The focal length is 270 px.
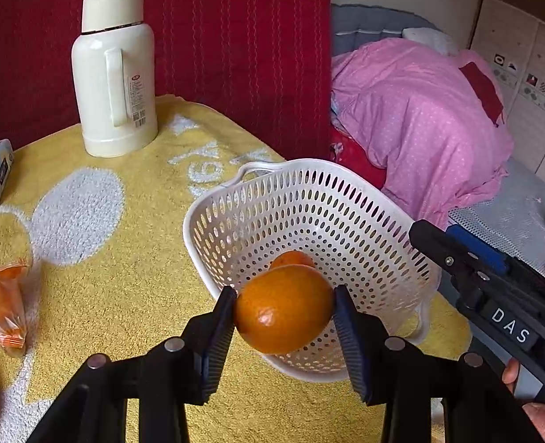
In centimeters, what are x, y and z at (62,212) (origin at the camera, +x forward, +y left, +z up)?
(24.7, 24.5, 1.1)

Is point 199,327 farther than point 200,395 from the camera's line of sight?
Yes

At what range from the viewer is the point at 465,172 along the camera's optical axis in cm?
81.7

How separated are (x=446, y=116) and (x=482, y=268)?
0.969 metres

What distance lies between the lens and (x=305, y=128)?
3.650ft

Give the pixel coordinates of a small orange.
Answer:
[293,259]

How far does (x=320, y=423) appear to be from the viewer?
0.505 ft

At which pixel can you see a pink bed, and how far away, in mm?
(419, 120), 861 mm

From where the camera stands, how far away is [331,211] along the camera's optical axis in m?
0.265

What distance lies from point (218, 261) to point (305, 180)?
0.110 metres

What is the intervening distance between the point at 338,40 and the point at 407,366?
1.527m

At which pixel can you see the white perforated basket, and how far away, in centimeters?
[242, 214], 22.8 centimeters

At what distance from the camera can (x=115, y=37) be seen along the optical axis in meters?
0.233

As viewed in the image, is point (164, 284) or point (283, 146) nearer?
point (164, 284)

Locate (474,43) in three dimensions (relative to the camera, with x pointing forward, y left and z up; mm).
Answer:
(2194, -2564, 2316)

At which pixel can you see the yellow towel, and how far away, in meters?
(119,284), 0.210 meters

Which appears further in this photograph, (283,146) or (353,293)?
(283,146)

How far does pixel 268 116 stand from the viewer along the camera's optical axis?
3.250 feet

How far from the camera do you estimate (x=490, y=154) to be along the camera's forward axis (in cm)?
92.9

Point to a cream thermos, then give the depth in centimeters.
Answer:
[112,68], 23.1 centimeters

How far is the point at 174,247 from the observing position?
0.248m

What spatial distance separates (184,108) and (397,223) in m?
0.407
